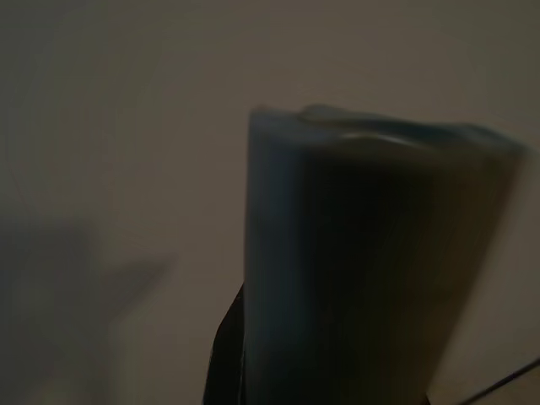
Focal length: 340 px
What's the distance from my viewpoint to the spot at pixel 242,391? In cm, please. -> Depth: 7 cm.
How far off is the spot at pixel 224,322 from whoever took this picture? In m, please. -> I'd estimate 0.07 m.
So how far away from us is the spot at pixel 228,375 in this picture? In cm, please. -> The spot at pixel 228,375 sits about 7 cm away.
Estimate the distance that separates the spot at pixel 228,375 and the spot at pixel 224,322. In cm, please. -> About 1 cm apart.
